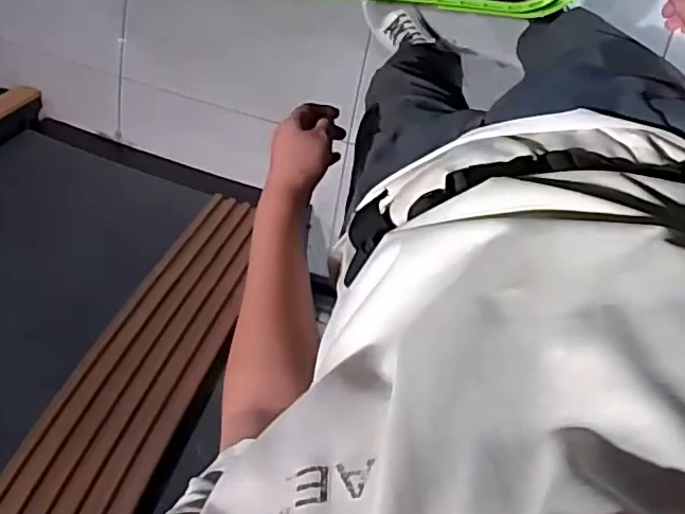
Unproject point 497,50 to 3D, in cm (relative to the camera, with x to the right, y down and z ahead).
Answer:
(30.1, -40.6, 120.8)

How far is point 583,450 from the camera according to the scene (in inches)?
8.46

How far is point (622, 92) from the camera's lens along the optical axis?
0.483 m

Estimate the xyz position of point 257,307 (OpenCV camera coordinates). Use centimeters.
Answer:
(-6.4, 3.8, 48.8)

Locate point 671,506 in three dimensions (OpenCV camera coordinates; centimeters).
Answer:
(9.4, 8.2, 17.3)

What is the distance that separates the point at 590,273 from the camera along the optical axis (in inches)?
10.89

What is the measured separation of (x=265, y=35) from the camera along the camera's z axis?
1335mm

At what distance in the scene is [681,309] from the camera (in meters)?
0.235

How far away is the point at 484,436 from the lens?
233 millimetres

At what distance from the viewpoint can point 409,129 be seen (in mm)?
623

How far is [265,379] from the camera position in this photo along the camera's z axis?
1.420ft

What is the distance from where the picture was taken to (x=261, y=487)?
250 millimetres
